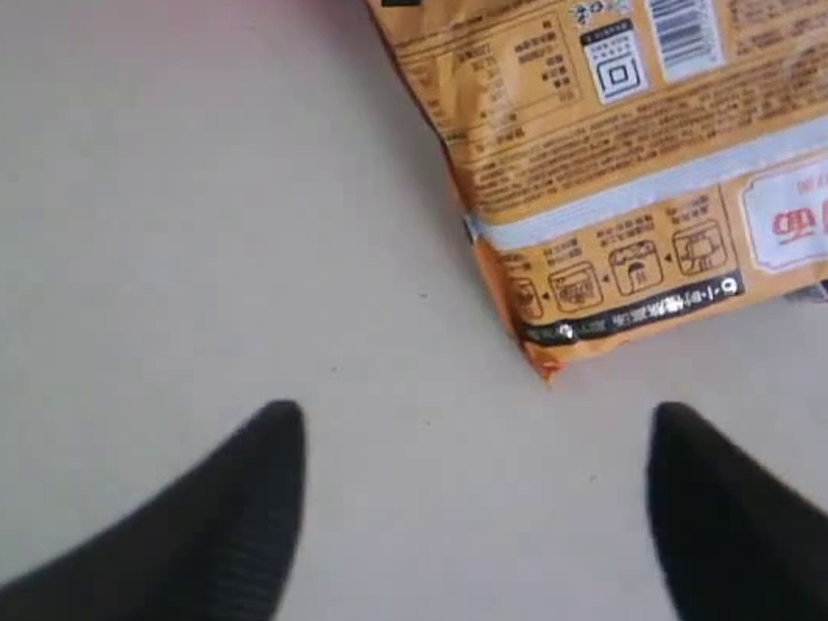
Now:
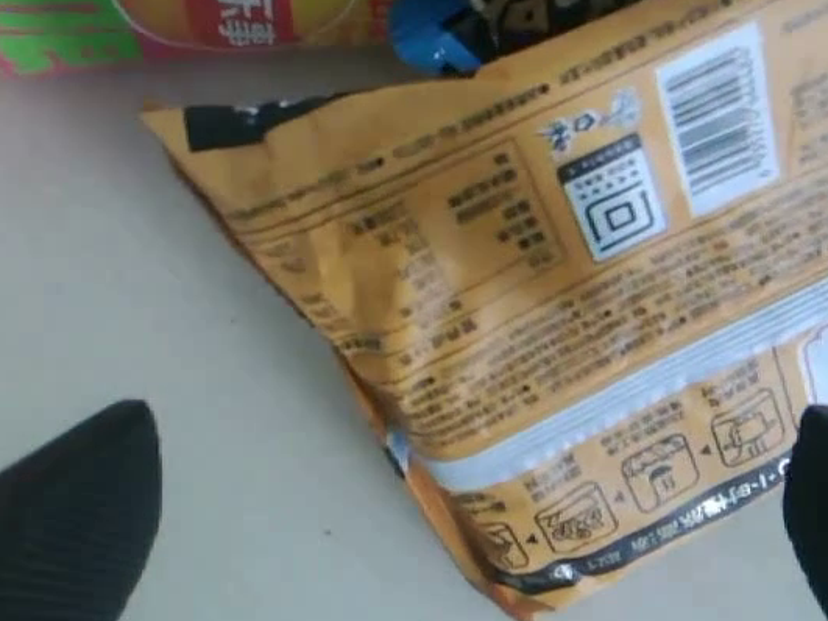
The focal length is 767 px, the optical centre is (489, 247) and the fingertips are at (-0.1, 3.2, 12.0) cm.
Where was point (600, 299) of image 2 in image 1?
[602, 130]
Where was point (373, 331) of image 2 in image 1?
[464, 128]
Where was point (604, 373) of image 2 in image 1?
[600, 181]
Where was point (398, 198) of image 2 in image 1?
[486, 42]
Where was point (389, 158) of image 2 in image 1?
[484, 16]
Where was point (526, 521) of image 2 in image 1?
[543, 280]
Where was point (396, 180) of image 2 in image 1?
[487, 30]
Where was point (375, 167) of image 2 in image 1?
[476, 21]
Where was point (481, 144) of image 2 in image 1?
[536, 13]
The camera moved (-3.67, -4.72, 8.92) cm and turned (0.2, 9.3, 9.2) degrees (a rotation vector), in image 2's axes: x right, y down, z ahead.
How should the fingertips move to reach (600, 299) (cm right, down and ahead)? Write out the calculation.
Match in image 1: (602, 130)
Lens distortion: small
With the camera's turn undone = (602, 130) rotated by (-0.2, -9.3, -9.2) degrees = (457, 127)
Shift in y = 127 - 299 = -172 px
Pixels from centre = 127 - 247 = -120 px
Depth = (focal length * move down - pixels from centre * move ahead) / shift = (767 * (-4.72) - (-120) * 8.92) / (-172) = (-3620.24 - (-1070.4)) / (-172) = -2549.84 / (-172) = 14.8 cm
Right of the camera = (x - centre x) * depth / focal length = (600 - 489) * 14.8 / 767 = 2.1 cm
Down from the camera = (y - centre y) * depth / focal length = (299 - 247) * 14.8 / 767 = 1.0 cm
From the fingertips = (right, down, depth) - fingertips = (2.1, 1.0, 14.8) - (-0.1, 3.2, 12.0) = (2.2, -2.2, 2.8) cm
Between the fingers? no
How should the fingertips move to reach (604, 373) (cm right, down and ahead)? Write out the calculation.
Match in image 1: (600, 181)
Lens distortion: small
With the camera's turn undone = (600, 181) rotated by (-0.2, -9.3, -9.2) degrees = (464, 177)
Shift in y = 177 - 373 = -196 px
Pixels from centre = 177 - 247 = -70 px
Depth = (focal length * move down - pixels from centre * move ahead) / shift = (767 * (-4.72) - (-70) * 8.92) / (-196) = (-3620.24 - (-624.4)) / (-196) = -2995.84 / (-196) = 15.3 cm
Right of the camera = (x - centre x) * depth / focal length = (604 - 489) * 15.3 / 767 = 2.3 cm
Down from the camera = (y - centre y) * depth / focal length = (373 - 247) * 15.3 / 767 = 2.5 cm
From the fingertips = (right, down, depth) - fingertips = (2.3, 2.5, 15.3) - (-0.1, 3.2, 12.0) = (2.4, -0.7, 3.3) cm
Between the fingers? no
